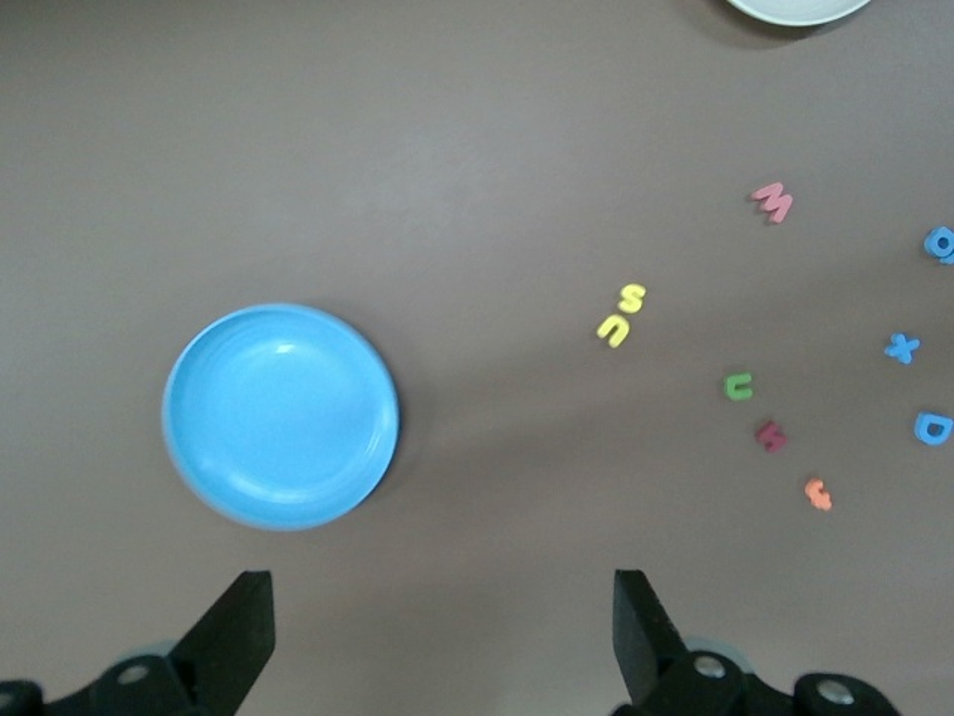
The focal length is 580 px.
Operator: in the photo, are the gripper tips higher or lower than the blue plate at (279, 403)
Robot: Lower.
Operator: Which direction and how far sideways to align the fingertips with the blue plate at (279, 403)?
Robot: 6.7 inches to the left.
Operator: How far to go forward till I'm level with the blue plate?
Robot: 13.6 inches.
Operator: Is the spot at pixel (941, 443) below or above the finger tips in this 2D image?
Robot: Above.
